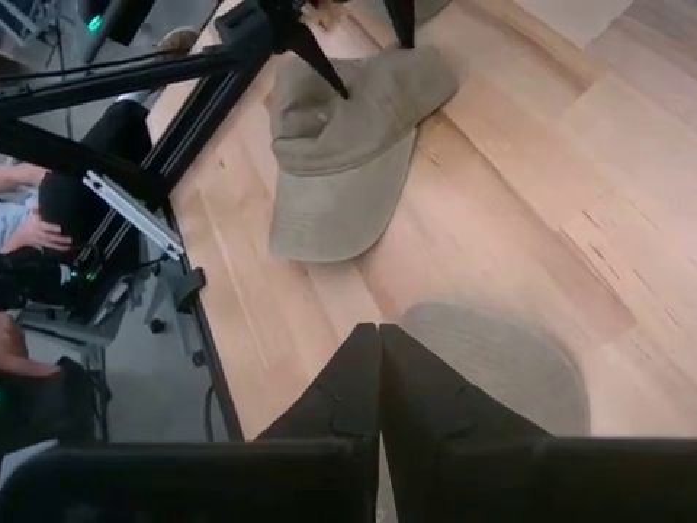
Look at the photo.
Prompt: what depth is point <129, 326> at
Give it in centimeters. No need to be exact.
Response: 239 cm.

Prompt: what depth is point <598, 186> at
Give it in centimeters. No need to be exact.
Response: 30 cm.

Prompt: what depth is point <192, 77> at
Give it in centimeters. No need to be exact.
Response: 55 cm.

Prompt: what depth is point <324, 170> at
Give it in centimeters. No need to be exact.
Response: 39 cm.

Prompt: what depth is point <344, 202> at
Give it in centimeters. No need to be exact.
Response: 39 cm.

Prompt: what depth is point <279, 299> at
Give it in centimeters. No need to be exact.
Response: 46 cm.

